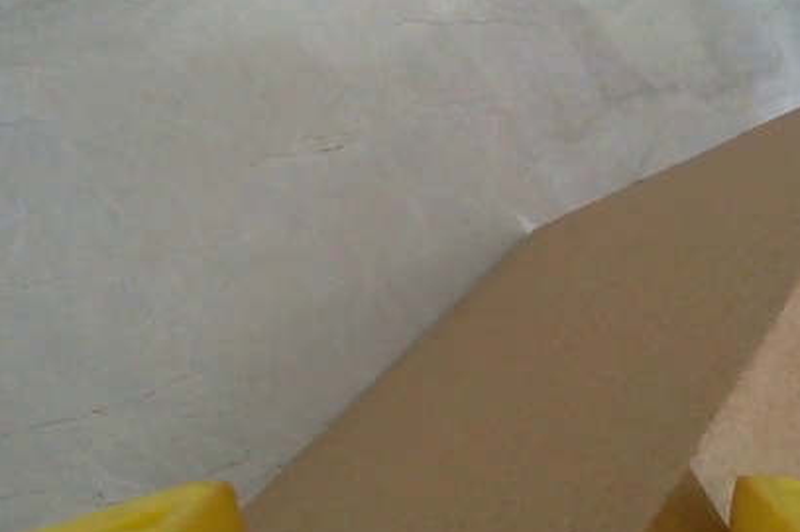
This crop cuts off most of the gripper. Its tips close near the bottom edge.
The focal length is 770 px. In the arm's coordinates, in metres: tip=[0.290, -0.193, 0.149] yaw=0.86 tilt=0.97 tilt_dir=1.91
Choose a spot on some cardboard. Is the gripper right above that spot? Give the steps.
Cardboard: pixel (793, 303)
Where the gripper would land: (172, 517)
Offset right in the image ≈ 0.041 m
Offset up in the image ≈ 0.029 m
Image right, in the arm's axes = (cos(yaw), sin(yaw)) = (cos(0.86), sin(0.86)) = (0.652, 0.758)
Image up, in the arm's axes = (-sin(yaw), cos(yaw)) = (-0.758, 0.652)
Move = offset right × image right + offset up × image up = 0.041 × (0.652, 0.758) + 0.029 × (-0.758, 0.652) = (0.005, 0.050) m
New position = tip + move = (0.290, -0.193) + (0.005, 0.050) = (0.295, -0.143) m
Distance to move = √(0.005² + 0.050²) = 0.050 m
Lined up (within 0.02 m)? 0.050 ≥ 0.02, so no
